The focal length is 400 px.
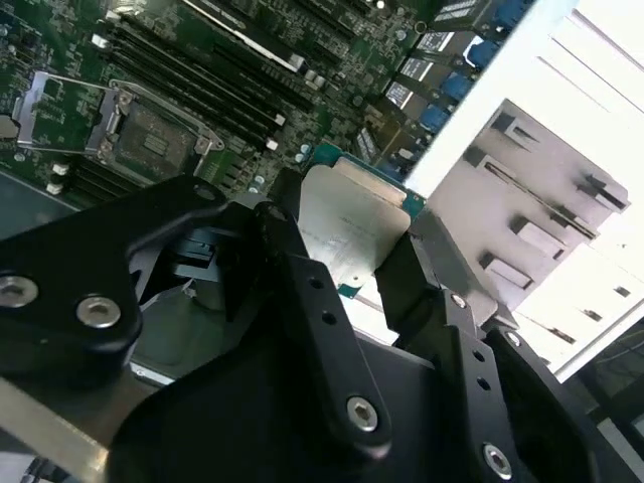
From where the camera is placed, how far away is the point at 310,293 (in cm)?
8.2

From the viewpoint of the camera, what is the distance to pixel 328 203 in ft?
0.460

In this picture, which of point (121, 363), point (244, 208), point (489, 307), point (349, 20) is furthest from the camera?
point (349, 20)

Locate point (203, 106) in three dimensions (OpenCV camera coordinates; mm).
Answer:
(-97, -111, 330)

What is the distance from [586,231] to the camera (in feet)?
1.227

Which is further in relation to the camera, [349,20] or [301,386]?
[349,20]

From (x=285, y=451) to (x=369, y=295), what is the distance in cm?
38.1

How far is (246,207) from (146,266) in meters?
0.039

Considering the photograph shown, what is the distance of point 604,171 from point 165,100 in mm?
403

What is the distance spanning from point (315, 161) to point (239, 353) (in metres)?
0.079

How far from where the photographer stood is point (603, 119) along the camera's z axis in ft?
1.168

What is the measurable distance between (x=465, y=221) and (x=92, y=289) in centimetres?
37.7

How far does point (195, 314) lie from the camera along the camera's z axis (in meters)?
0.343

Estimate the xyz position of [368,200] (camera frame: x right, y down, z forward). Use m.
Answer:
(0.017, -0.014, 0.140)

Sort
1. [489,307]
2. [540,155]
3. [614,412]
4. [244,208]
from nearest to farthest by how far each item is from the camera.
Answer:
[244,208] < [489,307] < [540,155] < [614,412]

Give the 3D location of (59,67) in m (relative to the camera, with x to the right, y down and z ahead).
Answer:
(-0.210, -0.139, 0.318)

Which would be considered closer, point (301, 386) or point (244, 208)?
point (301, 386)

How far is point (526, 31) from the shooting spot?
0.569 ft

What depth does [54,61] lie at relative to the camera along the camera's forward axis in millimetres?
315

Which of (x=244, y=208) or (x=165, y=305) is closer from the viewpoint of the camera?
(x=244, y=208)

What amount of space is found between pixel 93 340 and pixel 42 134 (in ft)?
1.204

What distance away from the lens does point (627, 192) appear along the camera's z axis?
37.2 cm

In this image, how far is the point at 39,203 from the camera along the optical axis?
344mm
